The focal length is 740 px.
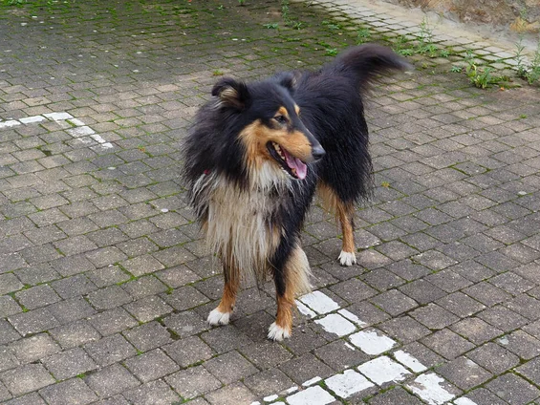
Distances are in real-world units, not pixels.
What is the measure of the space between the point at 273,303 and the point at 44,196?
242 cm

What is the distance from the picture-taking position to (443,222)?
20.4 ft

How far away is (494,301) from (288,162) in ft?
6.50

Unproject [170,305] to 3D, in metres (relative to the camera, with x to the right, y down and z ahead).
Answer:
(-0.68, 0.70, 5.04)

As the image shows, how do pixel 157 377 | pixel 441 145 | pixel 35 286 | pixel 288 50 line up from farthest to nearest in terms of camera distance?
pixel 288 50 > pixel 441 145 > pixel 35 286 > pixel 157 377

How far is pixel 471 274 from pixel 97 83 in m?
5.31

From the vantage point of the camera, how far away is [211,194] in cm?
449

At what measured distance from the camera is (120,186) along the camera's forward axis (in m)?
6.55

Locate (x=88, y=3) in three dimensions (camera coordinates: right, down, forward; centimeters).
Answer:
(-307, -337, 1245)

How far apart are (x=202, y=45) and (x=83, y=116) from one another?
3025mm

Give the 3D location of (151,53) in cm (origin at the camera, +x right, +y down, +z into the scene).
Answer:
(-163, -205, 1009)

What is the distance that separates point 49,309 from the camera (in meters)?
4.92

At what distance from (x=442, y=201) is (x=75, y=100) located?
430 centimetres

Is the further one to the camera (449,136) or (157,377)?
(449,136)

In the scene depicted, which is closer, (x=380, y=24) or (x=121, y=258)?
(x=121, y=258)

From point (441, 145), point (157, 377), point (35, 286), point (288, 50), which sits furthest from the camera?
point (288, 50)

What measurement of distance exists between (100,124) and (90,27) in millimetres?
3970

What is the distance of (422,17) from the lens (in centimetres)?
1156

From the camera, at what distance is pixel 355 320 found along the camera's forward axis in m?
4.95

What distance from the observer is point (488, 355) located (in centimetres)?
461

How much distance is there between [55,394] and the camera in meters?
4.15

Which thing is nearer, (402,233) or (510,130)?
(402,233)

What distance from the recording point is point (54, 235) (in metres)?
5.77
